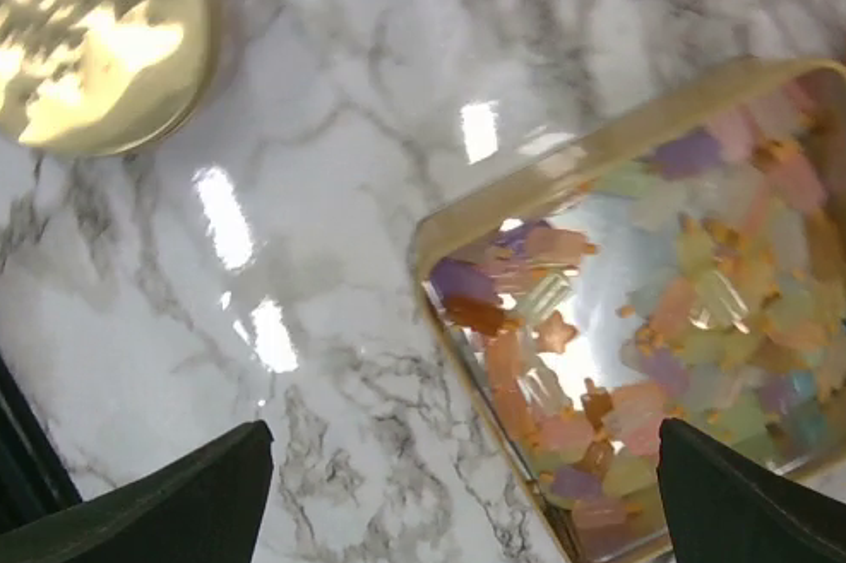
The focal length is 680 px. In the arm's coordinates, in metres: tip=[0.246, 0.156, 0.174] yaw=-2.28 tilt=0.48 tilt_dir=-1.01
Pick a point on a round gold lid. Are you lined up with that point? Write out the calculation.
Round gold lid: at (79, 38)
Spot straight below the gripper: (426, 281)
Gap right in the picture ~ -0.097 m
Gap up in the picture ~ 0.084 m
Picture right, in the arm's axes = (cos(yaw), sin(yaw)) = (cos(-2.28), sin(-2.28)) = (-0.651, -0.759)
Picture up, in the arm's axes = (-sin(yaw), cos(yaw)) = (0.759, -0.651)
Move = gap right * picture right + gap up * picture up = -0.097 * (-0.651, -0.759) + 0.084 * (0.759, -0.651) = (0.127, 0.019) m
Target = tip + move = (0.246, 0.156) + (0.127, 0.019) = (0.373, 0.175) m
Length of the move = sqrt(0.127**2 + 0.019**2) = 0.128 m
Lined up (within 0.02 m)? 0.128 >= 0.02, so no
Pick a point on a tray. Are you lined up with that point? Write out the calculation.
Tray: at (687, 264)
Spot straight below the gripper: (426, 281)
Gap right in the picture ~ 0.123 m
Gap up in the picture ~ -0.013 m, ignoring height (the point only appears above the landing spot because of the viewpoint)
Picture right, in the arm's axes = (cos(yaw), sin(yaw)) = (cos(-2.28), sin(-2.28)) = (-0.651, -0.759)
Picture up, in the arm's axes = (-sin(yaw), cos(yaw)) = (0.759, -0.651)
Move = gap right * picture right + gap up * picture up = 0.123 * (-0.651, -0.759) + (-0.013) * (0.759, -0.651) = (-0.090, -0.085) m
Target = tip + move = (0.246, 0.156) + (-0.090, -0.085) = (0.156, 0.071) m
Length of the move = sqrt((-0.090)**2 + (-0.085)**2) = 0.124 m
Lined up (within 0.02 m)? 0.124 >= 0.02, so no
